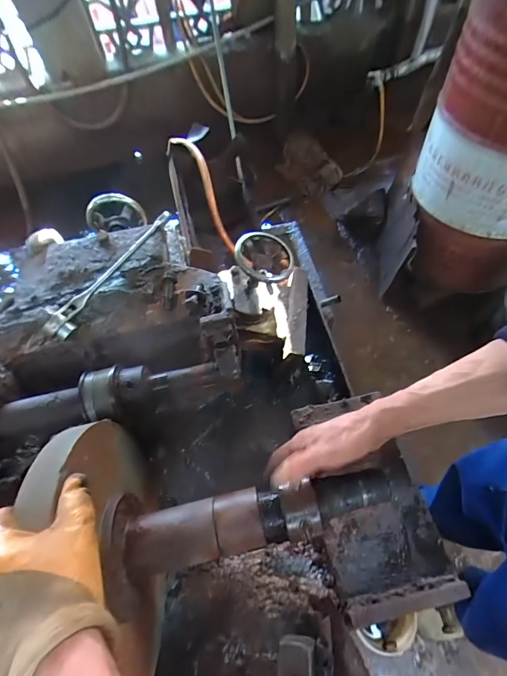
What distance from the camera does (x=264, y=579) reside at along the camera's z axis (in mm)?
516

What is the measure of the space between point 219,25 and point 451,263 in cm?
173.9

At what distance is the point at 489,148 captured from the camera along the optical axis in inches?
39.76

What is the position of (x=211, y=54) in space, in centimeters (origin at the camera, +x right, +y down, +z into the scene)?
(-23.6, -160.1, 201.7)

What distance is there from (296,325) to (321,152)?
1892 millimetres

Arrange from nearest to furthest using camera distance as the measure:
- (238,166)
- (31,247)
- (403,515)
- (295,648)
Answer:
(295,648), (403,515), (31,247), (238,166)

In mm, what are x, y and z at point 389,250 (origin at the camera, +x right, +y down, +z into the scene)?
(645, -409, 1630)

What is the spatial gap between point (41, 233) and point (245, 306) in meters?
0.853

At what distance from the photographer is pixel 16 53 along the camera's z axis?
1.861m

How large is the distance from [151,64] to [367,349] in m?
1.773

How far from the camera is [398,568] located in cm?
48.1

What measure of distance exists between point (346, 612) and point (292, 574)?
3.50 inches

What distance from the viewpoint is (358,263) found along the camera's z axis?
1.680 meters

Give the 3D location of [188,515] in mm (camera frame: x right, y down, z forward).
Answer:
(-72, 200, 388)

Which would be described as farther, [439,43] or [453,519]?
[439,43]

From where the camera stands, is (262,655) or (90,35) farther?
(90,35)

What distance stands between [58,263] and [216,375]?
365mm

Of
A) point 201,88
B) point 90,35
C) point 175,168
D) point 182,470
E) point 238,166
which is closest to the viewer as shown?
point 182,470

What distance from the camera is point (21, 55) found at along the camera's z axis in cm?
186.4

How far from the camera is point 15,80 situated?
1.922m

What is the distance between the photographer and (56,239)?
1.192 m

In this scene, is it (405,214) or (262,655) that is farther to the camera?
(405,214)

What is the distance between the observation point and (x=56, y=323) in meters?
0.510
